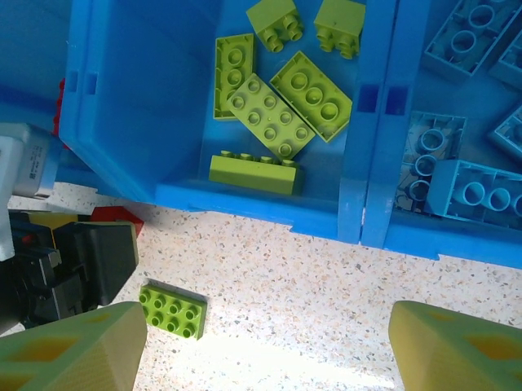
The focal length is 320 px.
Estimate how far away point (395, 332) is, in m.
0.090
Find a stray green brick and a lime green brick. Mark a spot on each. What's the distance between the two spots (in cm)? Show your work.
Stray green brick: pixel (178, 314), depth ≈ 27.2 cm
Lime green brick: pixel (308, 91), depth ≈ 23.2 cm
Offset in the image plane ≈ 20.6 cm
Depth offset = 27.2 - 23.2 = 4.0 cm
Straight-line distance = sqrt(offset in the image plane^2 + depth offset^2) = sqrt(20.6^2 + 4.0^2) = 21.0 cm
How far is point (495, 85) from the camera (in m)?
0.198
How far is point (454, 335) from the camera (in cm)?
6.8
